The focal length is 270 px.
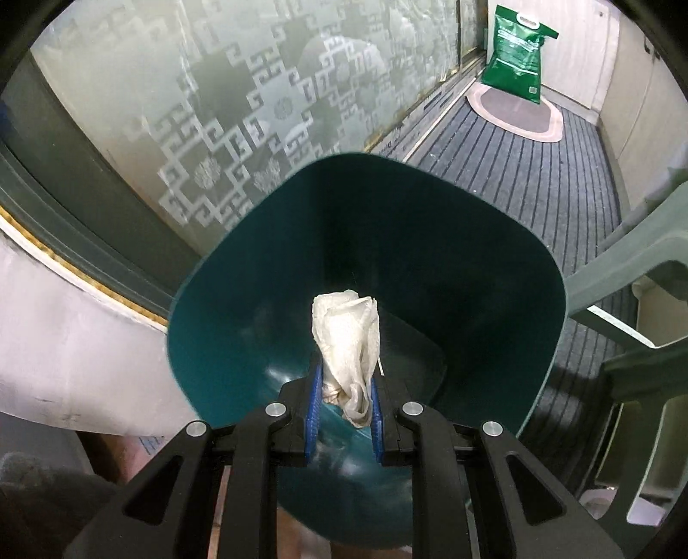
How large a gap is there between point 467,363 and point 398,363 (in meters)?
0.114

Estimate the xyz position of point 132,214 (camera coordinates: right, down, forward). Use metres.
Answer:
(-0.168, -0.060, 0.154)

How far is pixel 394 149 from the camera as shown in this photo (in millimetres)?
468

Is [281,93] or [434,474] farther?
[281,93]

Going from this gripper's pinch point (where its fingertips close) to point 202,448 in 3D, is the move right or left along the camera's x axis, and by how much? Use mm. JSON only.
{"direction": "left", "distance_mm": 40}

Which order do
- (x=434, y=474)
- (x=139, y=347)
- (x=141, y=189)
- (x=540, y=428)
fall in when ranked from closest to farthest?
(x=434, y=474) → (x=141, y=189) → (x=139, y=347) → (x=540, y=428)

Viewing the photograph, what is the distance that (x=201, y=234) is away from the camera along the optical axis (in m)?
0.235

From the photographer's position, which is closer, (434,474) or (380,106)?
(434,474)

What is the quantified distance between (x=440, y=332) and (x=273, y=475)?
325 millimetres

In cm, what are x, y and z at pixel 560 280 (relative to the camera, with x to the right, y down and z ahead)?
(13.5, -0.6, 12.3)

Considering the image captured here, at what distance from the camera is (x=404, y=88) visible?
1.302 feet

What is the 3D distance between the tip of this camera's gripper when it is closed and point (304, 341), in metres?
0.231

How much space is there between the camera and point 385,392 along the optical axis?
0.091 m

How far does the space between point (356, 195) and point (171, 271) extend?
0.613 feet

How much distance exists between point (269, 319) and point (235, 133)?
0.194 meters

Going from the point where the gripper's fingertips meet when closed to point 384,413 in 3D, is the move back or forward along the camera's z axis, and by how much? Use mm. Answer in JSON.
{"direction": "back", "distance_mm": 50}

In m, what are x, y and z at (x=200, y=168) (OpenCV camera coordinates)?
(-0.130, -0.110, 0.196)

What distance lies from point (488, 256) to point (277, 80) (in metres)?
0.263

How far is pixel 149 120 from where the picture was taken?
12.9cm

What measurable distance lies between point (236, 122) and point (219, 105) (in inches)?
1.12

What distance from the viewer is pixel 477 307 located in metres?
0.236

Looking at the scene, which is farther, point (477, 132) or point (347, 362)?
point (477, 132)

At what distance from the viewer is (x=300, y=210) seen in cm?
21.9

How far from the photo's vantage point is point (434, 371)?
359mm

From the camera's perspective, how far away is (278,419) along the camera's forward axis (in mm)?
72

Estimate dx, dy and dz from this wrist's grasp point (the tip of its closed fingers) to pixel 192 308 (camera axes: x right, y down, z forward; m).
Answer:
(-0.113, -0.023, 0.043)

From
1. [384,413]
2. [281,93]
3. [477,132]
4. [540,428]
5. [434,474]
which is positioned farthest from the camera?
[477,132]
